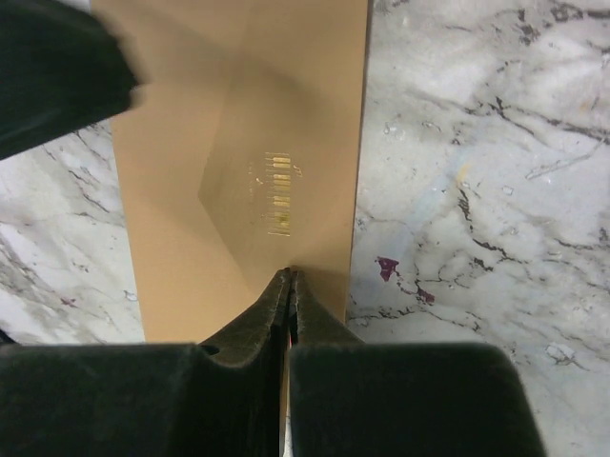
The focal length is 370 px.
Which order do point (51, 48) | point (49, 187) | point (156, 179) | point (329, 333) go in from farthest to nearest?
point (49, 187) > point (156, 179) > point (329, 333) > point (51, 48)

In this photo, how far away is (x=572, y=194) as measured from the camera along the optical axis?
0.106m

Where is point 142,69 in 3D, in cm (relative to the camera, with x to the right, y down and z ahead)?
(-6.7, -6.5, 14.9)

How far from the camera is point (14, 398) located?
0.031 meters

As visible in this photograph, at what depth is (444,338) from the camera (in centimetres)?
13.7

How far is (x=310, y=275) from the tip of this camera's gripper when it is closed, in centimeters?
0.7

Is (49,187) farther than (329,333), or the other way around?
(49,187)

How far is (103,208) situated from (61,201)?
0.031 meters

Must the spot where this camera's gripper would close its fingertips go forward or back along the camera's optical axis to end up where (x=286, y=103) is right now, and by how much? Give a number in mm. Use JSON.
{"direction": "back", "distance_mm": 19}

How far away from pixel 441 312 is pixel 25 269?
0.250m

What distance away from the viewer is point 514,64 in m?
0.102

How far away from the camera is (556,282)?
0.379 ft

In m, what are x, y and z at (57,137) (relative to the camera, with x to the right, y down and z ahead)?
(-0.042, -0.016, 0.061)

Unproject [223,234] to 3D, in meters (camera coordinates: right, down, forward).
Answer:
(-0.036, 0.002, 0.161)

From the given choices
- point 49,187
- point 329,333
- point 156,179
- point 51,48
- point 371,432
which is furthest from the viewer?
point 49,187

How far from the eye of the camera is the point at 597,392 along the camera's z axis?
122 millimetres

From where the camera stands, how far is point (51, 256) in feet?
0.718

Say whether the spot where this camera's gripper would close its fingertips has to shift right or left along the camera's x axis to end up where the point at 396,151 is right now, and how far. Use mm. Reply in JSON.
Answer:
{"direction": "right", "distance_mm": 35}

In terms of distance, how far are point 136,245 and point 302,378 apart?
0.566ft

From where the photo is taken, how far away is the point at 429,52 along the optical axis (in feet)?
0.358

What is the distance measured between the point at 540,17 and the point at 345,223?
0.082 m

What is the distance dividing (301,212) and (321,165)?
0.80 inches

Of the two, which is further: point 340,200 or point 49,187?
point 49,187

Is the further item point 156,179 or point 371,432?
point 156,179

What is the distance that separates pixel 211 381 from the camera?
0.041 metres

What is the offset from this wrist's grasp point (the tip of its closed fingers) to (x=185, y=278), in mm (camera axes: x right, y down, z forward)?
(-53, 3, 29)

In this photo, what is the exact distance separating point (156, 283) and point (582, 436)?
0.610 feet
